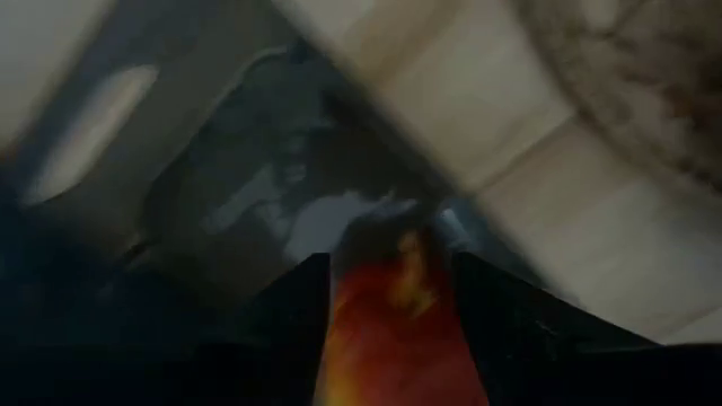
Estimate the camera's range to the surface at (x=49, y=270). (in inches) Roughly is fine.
7
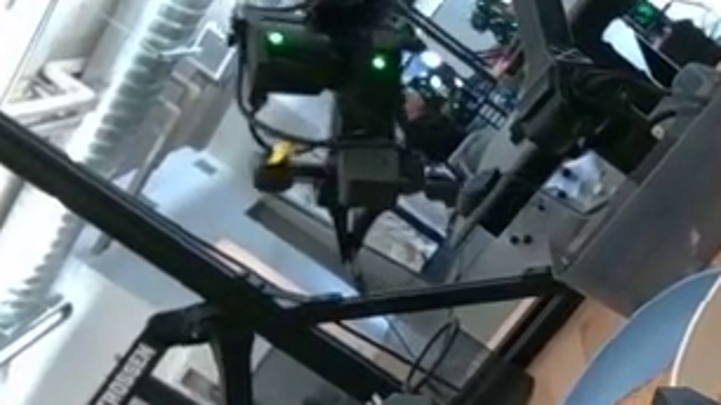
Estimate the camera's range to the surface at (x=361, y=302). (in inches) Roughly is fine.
31
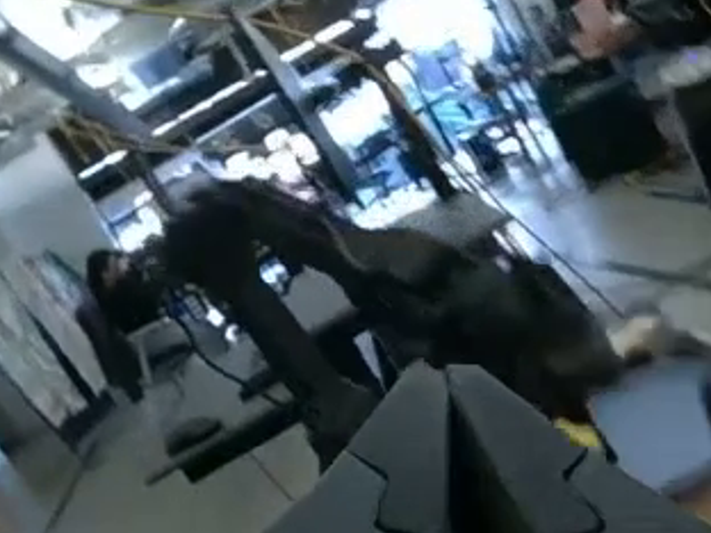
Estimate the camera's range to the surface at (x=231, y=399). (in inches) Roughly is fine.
55
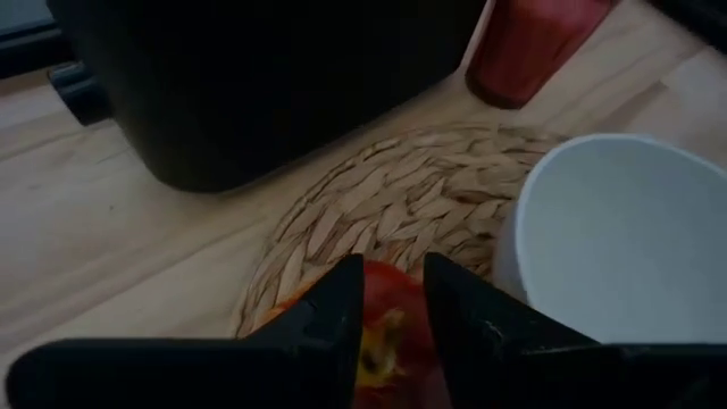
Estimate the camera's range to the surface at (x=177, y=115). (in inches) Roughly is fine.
6
